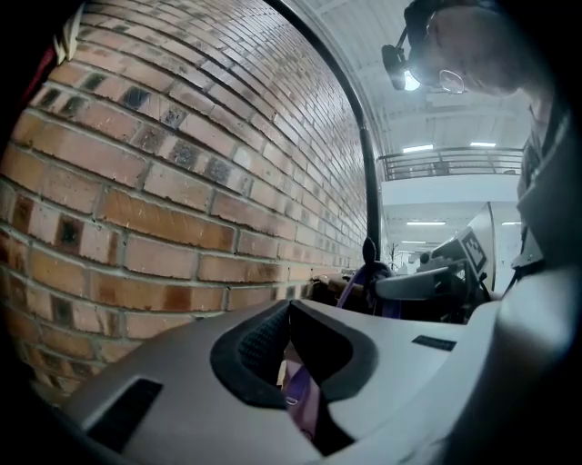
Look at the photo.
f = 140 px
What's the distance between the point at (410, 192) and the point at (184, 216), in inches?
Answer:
About 161.7 in.
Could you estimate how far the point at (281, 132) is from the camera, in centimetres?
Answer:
About 36.6 cm.
